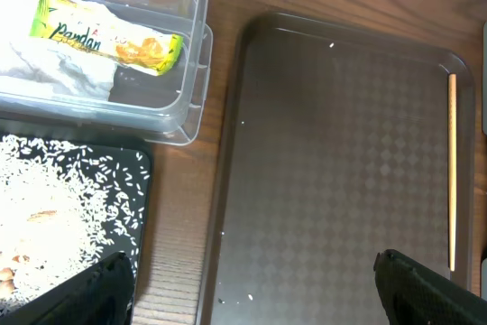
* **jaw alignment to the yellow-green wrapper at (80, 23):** Left by 17.0 cm / up by 6.9 cm.
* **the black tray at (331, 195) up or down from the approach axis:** Down.
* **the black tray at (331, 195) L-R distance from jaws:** Right by 9.0 cm.
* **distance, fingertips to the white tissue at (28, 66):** 29.7 cm.
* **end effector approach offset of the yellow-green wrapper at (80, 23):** 24.7 cm.
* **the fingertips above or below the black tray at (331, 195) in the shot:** Below.
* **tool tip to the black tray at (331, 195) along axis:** 21.0 cm.
